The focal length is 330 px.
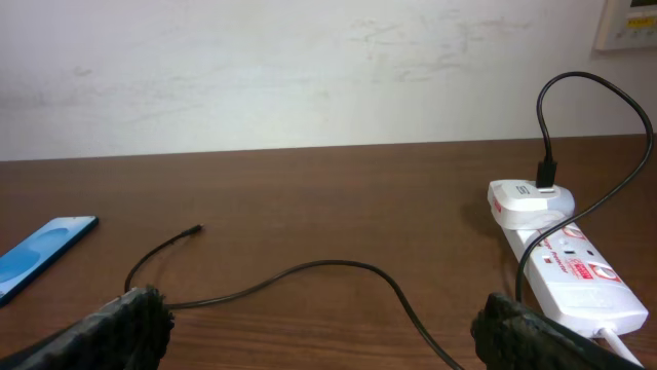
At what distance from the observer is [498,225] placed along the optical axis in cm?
38.5

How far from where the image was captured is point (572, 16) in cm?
49.7

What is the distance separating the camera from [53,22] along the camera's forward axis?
59.0cm

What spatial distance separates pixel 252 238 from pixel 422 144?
36.3 cm

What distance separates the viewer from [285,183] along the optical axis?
52.8 cm

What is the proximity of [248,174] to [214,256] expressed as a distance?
0.686 feet

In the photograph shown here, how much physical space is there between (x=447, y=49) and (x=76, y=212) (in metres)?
0.641

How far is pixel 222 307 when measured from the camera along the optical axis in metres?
0.318

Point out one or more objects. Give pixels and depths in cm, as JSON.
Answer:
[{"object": "white wall", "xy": [307, 71], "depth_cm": 58.1}, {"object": "white plug block", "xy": [529, 200], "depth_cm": 32.1}]

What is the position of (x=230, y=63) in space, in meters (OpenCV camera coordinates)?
(-0.168, -0.214, 0.589)

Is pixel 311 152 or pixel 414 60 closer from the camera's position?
pixel 414 60

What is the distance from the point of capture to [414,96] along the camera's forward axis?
1.902ft

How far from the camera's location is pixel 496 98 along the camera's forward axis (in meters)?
0.564

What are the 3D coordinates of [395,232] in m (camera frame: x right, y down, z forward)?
(0.083, 0.058, 0.394)

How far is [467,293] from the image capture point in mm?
305

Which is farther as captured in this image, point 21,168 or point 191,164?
point 21,168

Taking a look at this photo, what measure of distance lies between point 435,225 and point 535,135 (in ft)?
1.091
